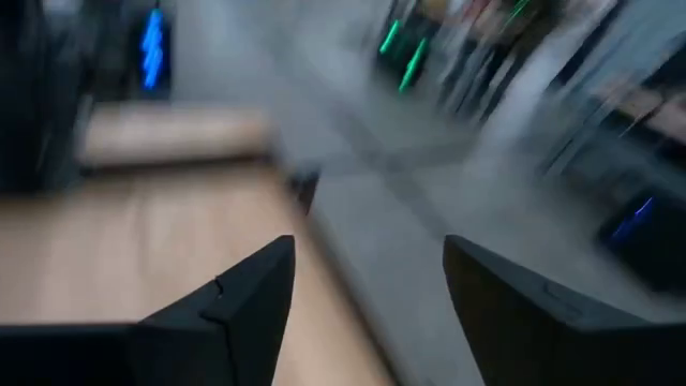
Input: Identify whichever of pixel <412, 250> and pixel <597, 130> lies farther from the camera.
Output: Pixel <597, 130>.
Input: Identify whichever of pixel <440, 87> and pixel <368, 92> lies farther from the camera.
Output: Pixel <440, 87>.
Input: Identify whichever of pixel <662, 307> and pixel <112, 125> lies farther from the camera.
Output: Pixel <662, 307>.
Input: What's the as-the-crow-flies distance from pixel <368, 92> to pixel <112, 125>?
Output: 8.9 feet.
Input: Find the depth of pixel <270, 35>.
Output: 11.2 feet.
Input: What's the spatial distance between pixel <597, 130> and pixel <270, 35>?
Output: 9.6 feet.
